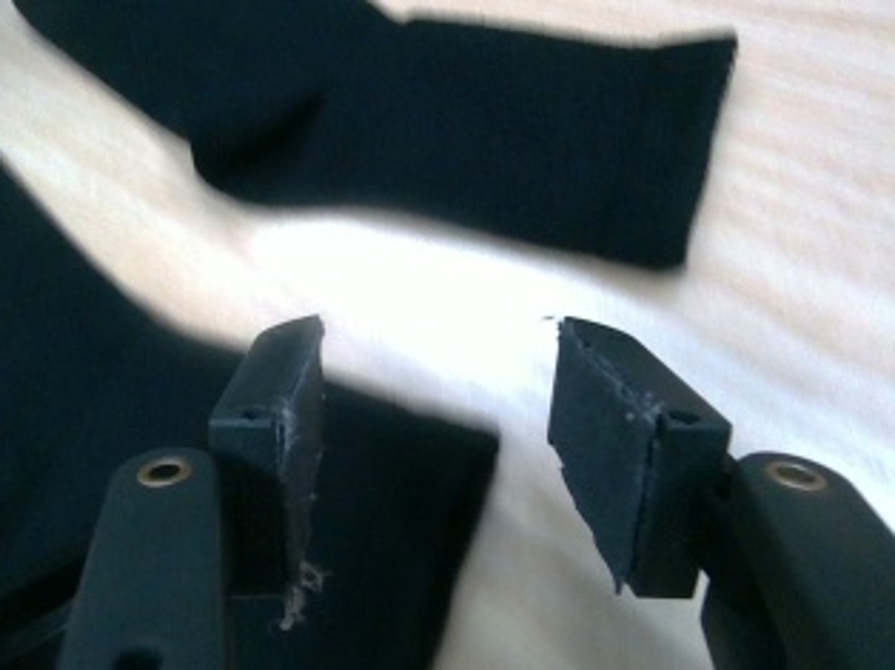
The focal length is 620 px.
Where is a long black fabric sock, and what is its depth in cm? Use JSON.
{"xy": [520, 135], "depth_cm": 16.8}
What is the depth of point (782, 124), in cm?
16.1
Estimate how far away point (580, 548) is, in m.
0.12
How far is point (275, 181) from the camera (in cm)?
18.0
